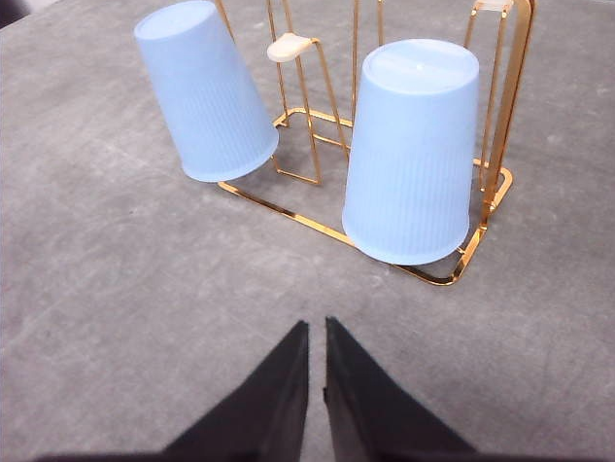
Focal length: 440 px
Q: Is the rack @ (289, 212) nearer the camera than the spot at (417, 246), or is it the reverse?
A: Looks like the spot at (417, 246).
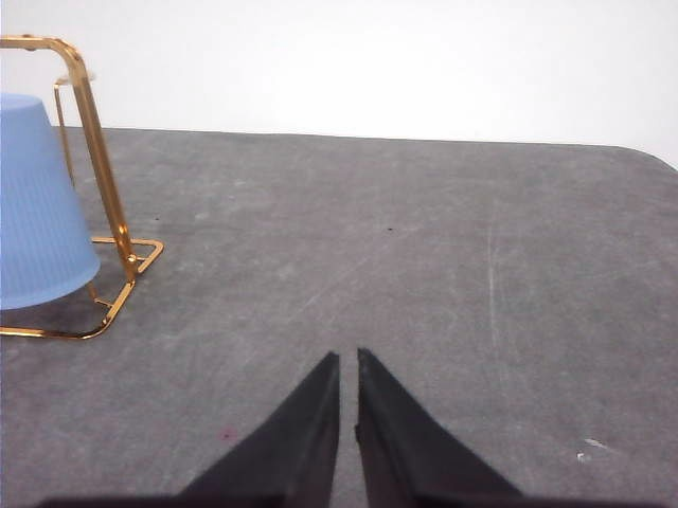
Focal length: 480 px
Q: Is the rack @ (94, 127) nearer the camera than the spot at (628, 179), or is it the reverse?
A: Looks like the rack @ (94, 127).
